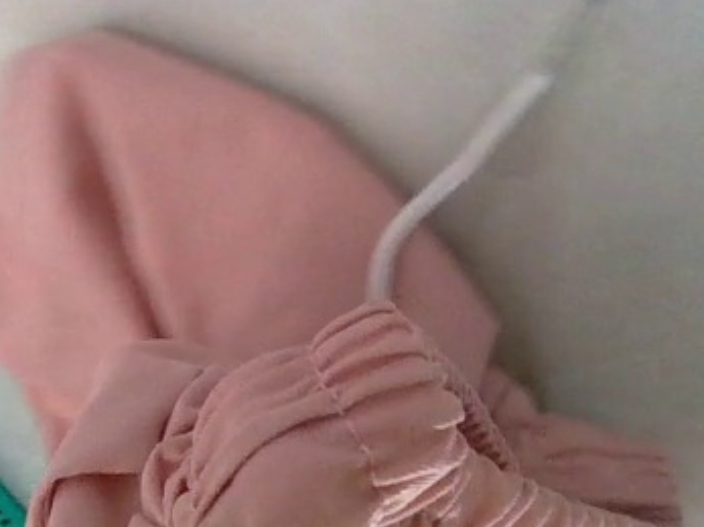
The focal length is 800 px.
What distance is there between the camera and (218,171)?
27.9 cm

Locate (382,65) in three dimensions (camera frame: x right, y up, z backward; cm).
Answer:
(0.8, 5.5, -23.0)

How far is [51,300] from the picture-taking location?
364mm

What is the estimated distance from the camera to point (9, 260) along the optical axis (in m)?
0.378

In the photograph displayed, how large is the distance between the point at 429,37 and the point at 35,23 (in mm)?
179

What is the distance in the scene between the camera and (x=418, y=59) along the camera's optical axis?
0.732 feet

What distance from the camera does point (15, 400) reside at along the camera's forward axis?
1.684 ft

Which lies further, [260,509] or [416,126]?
[416,126]

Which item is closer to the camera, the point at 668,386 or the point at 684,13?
the point at 684,13

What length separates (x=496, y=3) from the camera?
204 mm

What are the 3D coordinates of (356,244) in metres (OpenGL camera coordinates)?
(0.001, 0.006, -0.260)

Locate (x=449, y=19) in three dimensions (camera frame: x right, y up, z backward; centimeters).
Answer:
(2.4, 6.2, -21.3)

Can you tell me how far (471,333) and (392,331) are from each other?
14.9cm

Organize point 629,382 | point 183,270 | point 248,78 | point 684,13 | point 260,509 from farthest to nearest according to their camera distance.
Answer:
point 183,270, point 248,78, point 629,382, point 684,13, point 260,509

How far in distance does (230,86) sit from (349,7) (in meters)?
0.055

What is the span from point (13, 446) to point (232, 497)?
21.51 inches

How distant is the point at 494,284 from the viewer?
9.57 inches

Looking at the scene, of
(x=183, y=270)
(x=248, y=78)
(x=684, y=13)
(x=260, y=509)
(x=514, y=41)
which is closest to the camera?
(x=260, y=509)

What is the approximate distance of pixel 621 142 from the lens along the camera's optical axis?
20.3 centimetres

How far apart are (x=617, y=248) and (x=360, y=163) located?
0.255ft

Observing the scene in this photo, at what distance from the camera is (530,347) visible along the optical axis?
246mm

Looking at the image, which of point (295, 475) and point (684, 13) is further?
point (684, 13)

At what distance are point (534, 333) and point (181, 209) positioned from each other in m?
0.133
